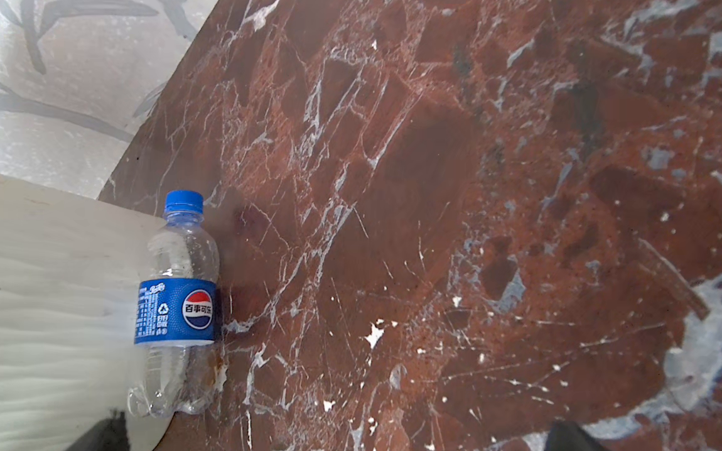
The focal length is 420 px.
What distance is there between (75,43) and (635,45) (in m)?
0.562

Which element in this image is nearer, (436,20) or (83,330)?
(436,20)

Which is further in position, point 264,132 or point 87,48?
point 87,48

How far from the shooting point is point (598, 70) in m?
0.174

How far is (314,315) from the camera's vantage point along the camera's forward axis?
0.264m

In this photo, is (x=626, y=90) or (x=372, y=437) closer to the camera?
(x=626, y=90)

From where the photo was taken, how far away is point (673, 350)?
0.147 metres

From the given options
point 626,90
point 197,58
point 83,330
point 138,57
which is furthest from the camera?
point 138,57

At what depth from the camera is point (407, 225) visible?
0.742 ft

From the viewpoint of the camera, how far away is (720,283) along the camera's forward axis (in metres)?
0.142

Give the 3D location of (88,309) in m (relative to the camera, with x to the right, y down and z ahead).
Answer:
(-0.200, 0.057, 0.300)

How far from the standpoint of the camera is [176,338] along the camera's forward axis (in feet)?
0.961

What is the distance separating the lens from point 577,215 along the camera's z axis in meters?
0.172

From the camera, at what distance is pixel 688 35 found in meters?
0.156

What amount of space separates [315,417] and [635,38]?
0.230m

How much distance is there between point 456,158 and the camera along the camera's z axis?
0.697 feet

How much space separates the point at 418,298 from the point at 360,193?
0.071 m

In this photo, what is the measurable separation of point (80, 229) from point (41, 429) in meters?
0.134

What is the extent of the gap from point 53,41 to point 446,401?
1.830ft

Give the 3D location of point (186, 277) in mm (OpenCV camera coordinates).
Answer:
(-130, 36, 307)

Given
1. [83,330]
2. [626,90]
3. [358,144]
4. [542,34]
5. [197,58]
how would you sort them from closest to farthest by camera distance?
[626,90] < [542,34] < [358,144] < [83,330] < [197,58]

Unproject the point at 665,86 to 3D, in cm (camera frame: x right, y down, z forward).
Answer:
(10.9, -4.7, 15.9)

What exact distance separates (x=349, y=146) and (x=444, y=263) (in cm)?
9.9
